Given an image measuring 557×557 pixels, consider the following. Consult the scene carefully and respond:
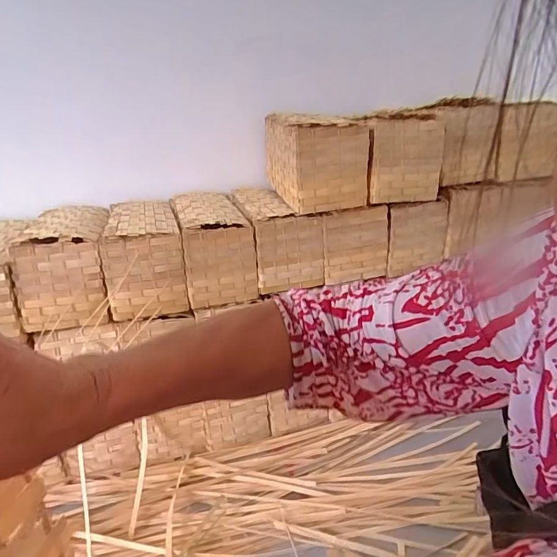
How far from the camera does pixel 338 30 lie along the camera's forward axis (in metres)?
1.178

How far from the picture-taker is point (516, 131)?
112.7cm

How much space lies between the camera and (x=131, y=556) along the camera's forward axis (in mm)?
933

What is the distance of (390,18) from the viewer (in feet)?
3.911

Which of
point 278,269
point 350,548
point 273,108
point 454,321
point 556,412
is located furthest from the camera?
point 273,108

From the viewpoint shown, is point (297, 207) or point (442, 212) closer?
point (297, 207)

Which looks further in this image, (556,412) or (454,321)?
(454,321)

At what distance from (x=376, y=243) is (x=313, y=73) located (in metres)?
0.575

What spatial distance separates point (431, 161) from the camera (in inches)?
41.22

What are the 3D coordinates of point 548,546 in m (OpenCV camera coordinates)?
(0.166, 0.164, 0.260)

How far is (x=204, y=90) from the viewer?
1.093 m

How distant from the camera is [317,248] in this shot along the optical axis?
1.125 m

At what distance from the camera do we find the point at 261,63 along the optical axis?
3.730ft

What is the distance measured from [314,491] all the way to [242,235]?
2.166 ft

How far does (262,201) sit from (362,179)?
317 mm

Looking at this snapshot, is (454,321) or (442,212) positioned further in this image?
(442,212)

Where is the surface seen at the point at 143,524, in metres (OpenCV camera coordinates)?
(-0.320, 0.582, 1.006)

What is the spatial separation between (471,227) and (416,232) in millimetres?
170

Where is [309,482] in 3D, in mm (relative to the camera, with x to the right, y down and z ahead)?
(79, 521, 1083)

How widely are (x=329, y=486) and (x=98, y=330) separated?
0.696 m

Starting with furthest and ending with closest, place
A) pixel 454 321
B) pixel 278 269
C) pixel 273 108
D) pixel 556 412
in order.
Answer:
pixel 273 108
pixel 278 269
pixel 454 321
pixel 556 412

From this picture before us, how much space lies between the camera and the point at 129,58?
0.861 meters

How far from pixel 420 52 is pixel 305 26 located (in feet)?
1.804
